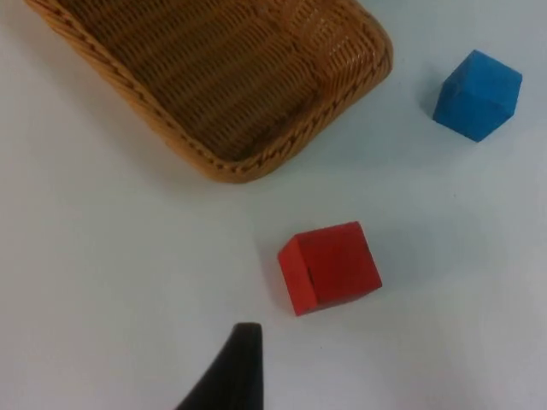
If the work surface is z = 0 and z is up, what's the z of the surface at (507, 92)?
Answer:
1.9 inches
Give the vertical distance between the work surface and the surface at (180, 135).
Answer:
2.4 inches
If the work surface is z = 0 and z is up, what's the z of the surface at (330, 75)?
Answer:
0.8 inches
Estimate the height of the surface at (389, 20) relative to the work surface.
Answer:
0.0 inches
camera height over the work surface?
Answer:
14.1 inches
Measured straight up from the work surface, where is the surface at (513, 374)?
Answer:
0.0 inches
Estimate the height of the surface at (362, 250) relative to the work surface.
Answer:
2.0 inches
